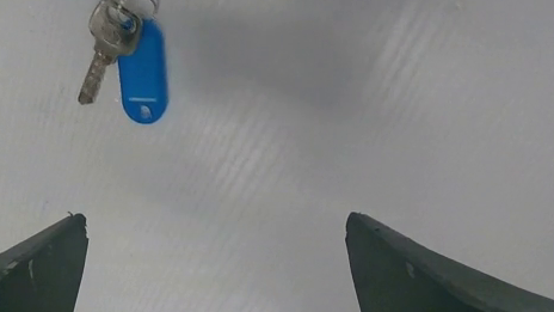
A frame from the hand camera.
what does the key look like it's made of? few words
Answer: Silvery, somewhat worn metal
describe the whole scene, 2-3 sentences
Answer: A wrist-camera view looks down on a mostly empty, light grey surface with faint streaks of light. A bunch with a key and a coloured tag lies near the top left, partly cut off by the frame. Two dark gripper fingers reach in from the lower left and lower right corners, with nothing between them.
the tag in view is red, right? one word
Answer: Blue
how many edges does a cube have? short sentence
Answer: A cube has 12 edges.
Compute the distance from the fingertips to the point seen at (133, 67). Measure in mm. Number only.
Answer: 95
